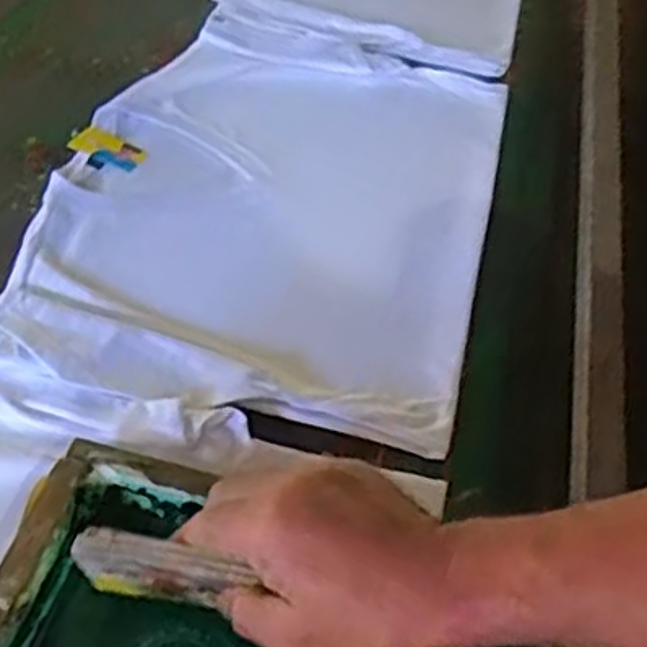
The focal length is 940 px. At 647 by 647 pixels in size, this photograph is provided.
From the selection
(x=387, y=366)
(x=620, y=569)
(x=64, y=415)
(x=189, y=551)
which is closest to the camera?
(x=620, y=569)

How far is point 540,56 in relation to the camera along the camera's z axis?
3.397ft

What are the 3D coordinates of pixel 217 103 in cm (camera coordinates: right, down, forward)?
(-10.7, -22.1, 93.4)

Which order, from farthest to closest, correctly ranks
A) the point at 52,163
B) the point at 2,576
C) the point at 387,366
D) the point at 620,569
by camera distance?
the point at 52,163 → the point at 387,366 → the point at 2,576 → the point at 620,569

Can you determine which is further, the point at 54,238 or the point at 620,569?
the point at 54,238

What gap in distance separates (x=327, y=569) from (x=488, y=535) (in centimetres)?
7.9

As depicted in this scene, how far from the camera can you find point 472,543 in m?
0.436

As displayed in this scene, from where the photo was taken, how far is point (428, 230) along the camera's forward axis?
840 mm

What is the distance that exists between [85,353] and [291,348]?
0.156 meters

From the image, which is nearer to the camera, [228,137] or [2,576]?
[2,576]

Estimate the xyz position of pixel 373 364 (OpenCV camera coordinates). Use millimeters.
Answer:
(38, 32, 733)

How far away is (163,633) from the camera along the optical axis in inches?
21.15

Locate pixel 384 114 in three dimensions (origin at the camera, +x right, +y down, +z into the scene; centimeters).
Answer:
(6.1, -21.2, 95.4)

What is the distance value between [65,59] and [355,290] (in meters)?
0.460

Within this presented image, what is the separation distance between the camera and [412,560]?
423 mm

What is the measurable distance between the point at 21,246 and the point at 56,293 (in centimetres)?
8.5

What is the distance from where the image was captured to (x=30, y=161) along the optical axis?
84.9 centimetres

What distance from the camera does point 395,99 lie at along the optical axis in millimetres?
977

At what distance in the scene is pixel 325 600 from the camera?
16.30 inches

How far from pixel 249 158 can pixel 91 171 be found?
14.8 cm

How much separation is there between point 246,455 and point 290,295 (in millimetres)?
170

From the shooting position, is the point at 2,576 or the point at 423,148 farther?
the point at 423,148

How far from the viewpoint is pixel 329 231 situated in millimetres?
806
